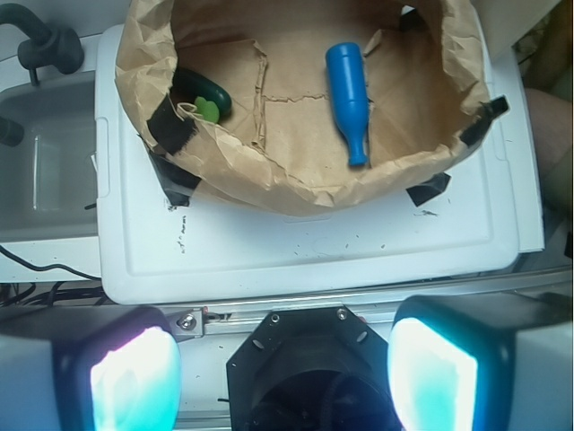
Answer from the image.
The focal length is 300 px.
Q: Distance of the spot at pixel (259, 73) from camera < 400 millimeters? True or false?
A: True
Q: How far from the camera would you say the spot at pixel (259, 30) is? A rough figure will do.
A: 295 millimeters
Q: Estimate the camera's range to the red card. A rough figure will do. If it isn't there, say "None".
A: None
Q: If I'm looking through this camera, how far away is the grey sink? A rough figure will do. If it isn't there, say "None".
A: 379 millimeters
